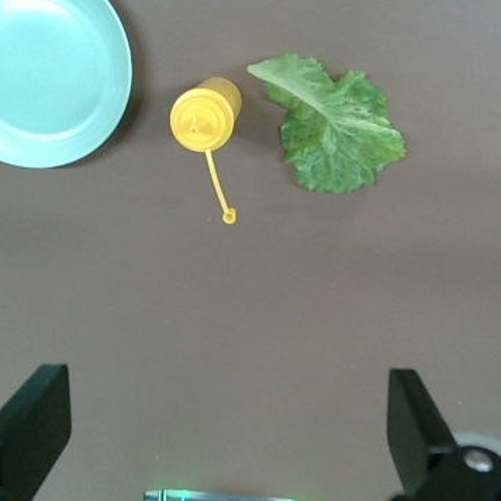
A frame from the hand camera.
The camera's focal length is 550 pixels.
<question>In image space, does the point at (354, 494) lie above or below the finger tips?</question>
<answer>Below</answer>
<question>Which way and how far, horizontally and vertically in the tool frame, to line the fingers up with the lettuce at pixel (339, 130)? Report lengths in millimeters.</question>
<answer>Right: 83 mm, up: 68 mm</answer>
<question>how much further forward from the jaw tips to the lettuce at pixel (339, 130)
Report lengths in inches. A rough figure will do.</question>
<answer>Approximately 15 in</answer>
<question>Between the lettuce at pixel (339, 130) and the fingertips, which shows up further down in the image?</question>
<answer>The fingertips</answer>
